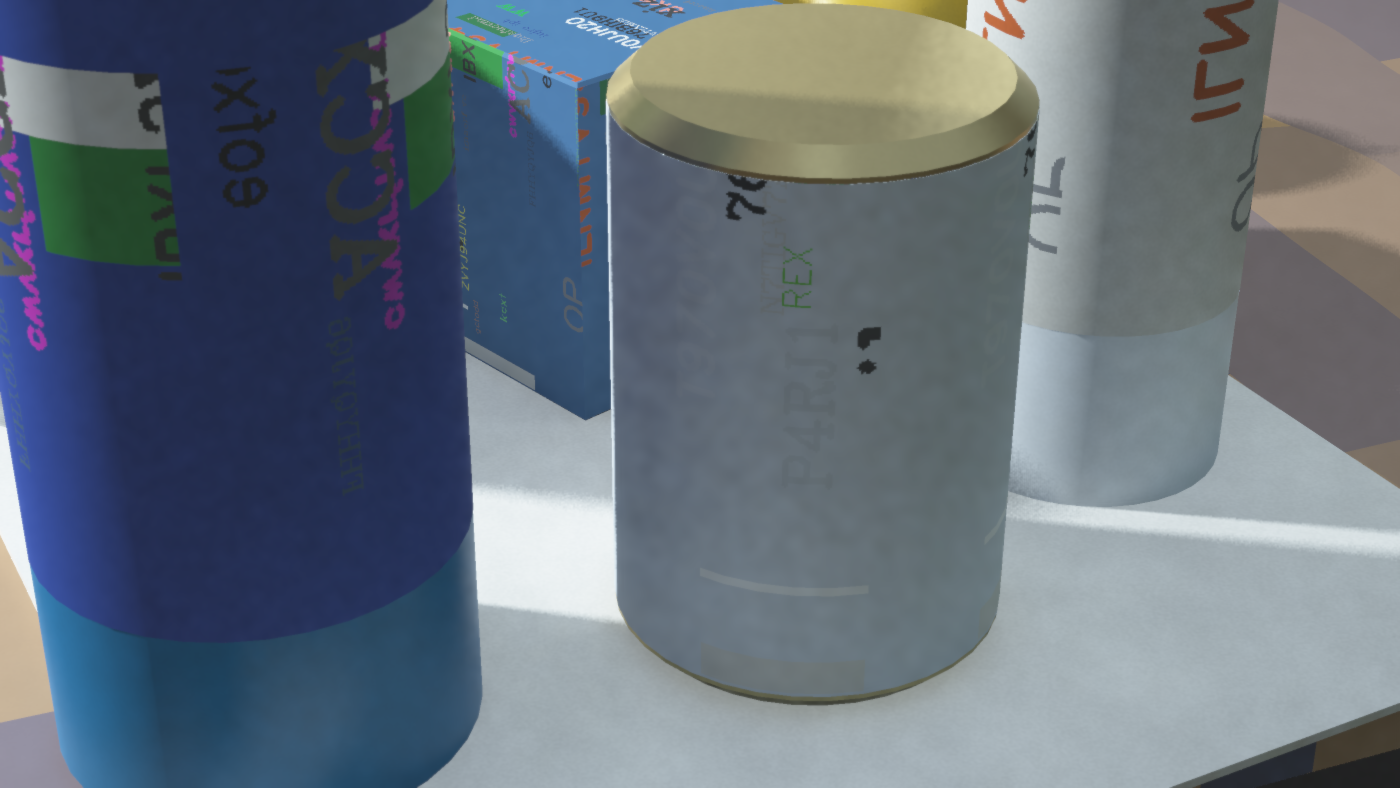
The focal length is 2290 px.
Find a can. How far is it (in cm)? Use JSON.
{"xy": [815, 344], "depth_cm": 37.4}
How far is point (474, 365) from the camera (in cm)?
52.7
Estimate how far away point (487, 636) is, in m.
0.43
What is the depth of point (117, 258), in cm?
33.1
